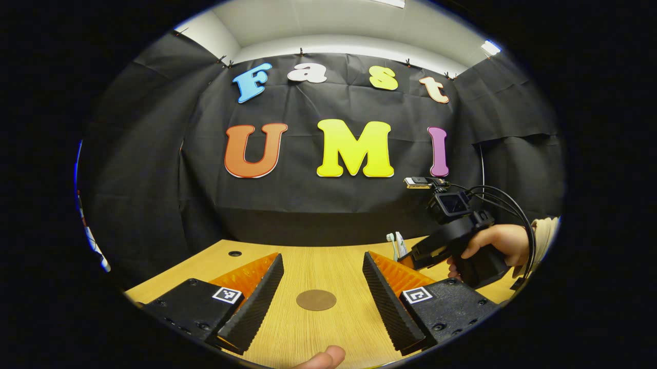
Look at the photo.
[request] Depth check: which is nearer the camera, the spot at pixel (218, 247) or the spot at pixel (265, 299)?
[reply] the spot at pixel (265, 299)
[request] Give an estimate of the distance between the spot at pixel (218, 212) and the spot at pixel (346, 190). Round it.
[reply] ~54 centimeters
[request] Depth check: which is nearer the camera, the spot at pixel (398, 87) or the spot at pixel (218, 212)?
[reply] the spot at pixel (218, 212)
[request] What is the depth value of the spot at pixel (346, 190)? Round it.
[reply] ~65 centimeters
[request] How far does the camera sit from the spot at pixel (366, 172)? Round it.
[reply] ~67 centimeters
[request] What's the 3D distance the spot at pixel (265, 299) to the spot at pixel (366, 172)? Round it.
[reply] ~64 centimeters
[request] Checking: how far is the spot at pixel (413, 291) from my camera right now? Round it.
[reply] ~7 centimeters
